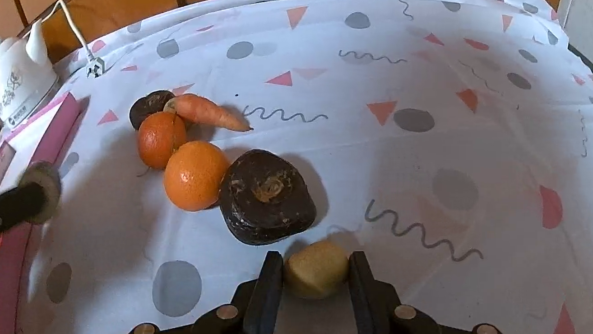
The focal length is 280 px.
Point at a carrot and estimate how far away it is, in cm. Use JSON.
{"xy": [196, 109], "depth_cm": 17.5}
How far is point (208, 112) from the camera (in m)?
0.180
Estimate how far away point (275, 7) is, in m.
0.339
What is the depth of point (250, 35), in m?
0.287
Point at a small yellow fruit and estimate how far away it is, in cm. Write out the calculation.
Location: (314, 272)
Edges: (288, 287), (346, 255)
Apparent span = sqrt((346 - 288)**2 + (287 - 255)**2) = 66 px
True span ~ 2.8 cm
Distance from the camera = focal length * true span / apparent span = 280 * 2.8 / 66 = 11.9 cm
